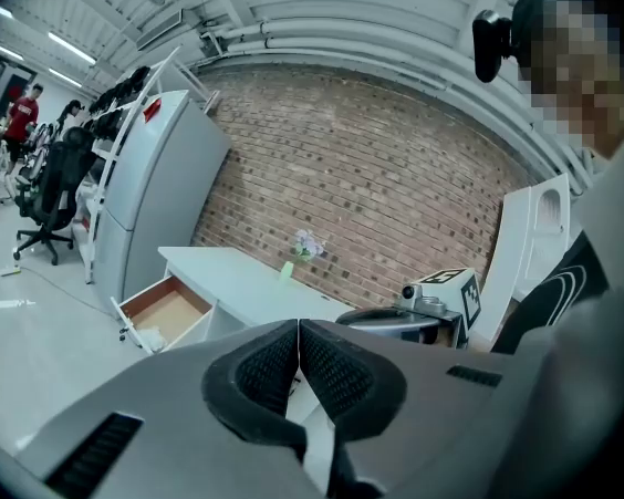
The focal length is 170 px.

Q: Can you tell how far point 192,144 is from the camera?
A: About 31.4 inches
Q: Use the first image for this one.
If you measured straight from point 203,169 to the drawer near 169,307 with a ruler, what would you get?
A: About 37.5 inches
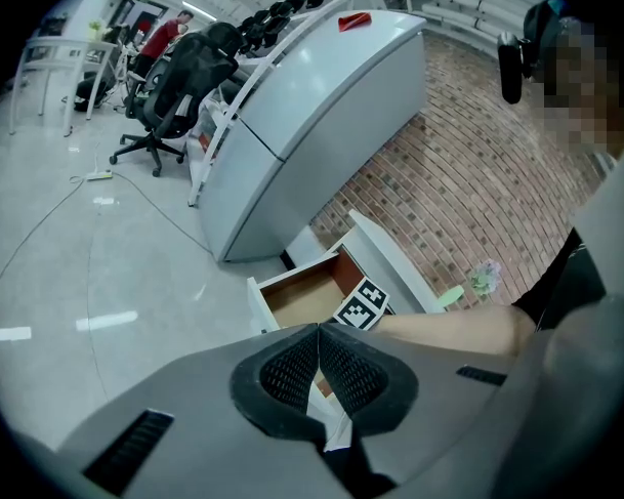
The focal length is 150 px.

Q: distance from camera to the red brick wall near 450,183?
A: About 26.8 inches
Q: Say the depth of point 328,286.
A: About 21.4 inches
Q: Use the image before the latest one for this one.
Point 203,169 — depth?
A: About 39.1 inches
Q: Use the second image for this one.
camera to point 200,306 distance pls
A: About 26.8 inches
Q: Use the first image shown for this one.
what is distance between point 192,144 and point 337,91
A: About 49.3 inches
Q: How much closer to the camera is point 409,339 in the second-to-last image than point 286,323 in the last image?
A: 11.1 inches
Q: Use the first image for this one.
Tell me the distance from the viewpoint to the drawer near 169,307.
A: About 24.6 inches
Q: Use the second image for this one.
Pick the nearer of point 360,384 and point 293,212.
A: Point 360,384
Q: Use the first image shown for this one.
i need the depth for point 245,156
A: About 47.0 inches
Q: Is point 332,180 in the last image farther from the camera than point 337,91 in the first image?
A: No
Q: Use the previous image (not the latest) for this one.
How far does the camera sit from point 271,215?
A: About 46.1 inches
